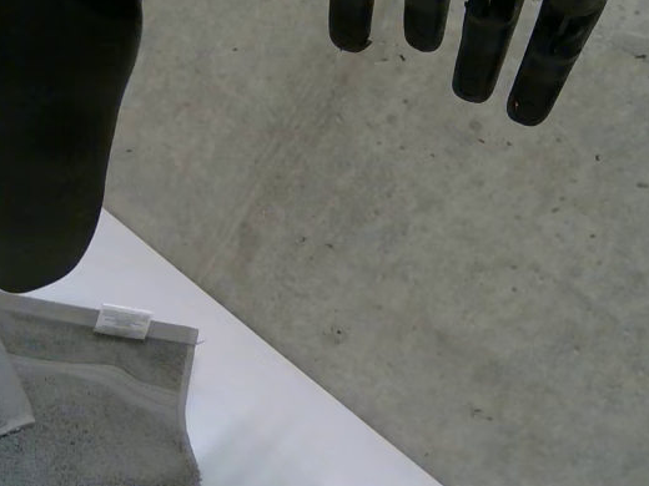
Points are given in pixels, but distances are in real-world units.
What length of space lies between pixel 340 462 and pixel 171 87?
0.56m

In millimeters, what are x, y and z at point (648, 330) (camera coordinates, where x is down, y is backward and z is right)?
(102, -564, 374)

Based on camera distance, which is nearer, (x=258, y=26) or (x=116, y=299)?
(x=116, y=299)

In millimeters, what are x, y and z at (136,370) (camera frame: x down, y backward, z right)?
(118, -462, -174)

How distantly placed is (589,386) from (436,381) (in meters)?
0.18

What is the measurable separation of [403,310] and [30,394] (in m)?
0.43

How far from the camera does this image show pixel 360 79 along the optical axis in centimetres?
63.9

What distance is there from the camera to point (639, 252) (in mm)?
559

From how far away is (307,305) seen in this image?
0.69m

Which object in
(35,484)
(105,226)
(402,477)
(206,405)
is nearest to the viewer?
(35,484)

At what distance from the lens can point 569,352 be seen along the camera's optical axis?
23.29 inches

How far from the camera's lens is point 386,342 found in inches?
25.95

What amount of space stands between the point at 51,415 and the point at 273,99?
0.48 metres

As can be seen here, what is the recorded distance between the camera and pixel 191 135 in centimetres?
72.0

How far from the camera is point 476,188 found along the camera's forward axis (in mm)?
607

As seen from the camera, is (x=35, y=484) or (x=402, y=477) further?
(x=402, y=477)

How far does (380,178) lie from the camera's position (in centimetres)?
64.2

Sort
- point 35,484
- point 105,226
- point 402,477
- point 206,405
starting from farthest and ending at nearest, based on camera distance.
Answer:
point 105,226
point 402,477
point 206,405
point 35,484

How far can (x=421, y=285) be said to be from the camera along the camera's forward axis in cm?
63.9

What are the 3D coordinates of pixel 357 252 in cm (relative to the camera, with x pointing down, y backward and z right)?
(1.2, -66.0, 4.4)

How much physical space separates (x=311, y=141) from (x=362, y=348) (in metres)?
0.29

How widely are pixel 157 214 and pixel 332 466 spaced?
1.434 feet
